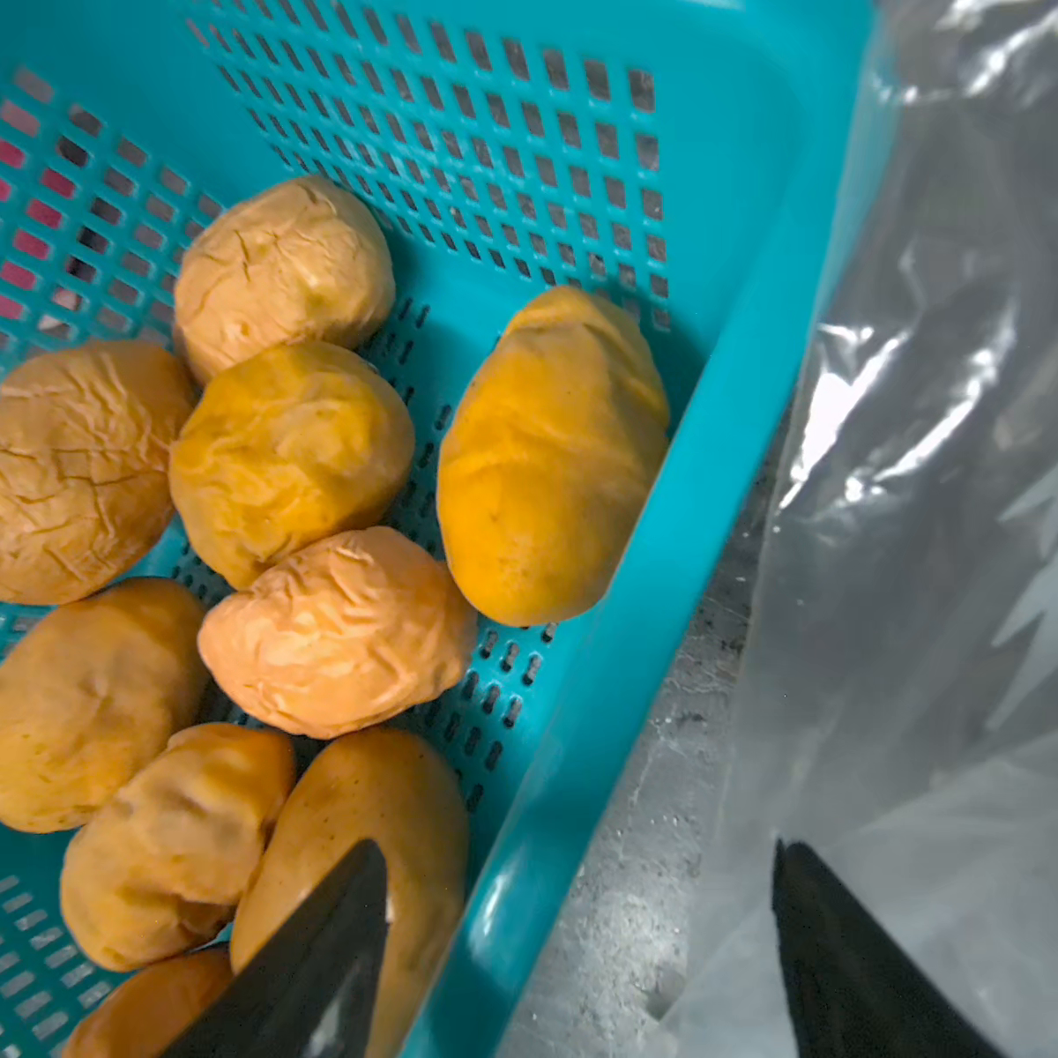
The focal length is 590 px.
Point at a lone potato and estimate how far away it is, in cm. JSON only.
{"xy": [550, 460], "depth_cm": 14.2}
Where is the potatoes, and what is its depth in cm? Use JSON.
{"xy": [290, 460], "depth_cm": 17.4}
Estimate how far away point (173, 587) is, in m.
0.220
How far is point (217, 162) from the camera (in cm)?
20.8
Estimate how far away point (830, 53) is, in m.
0.093
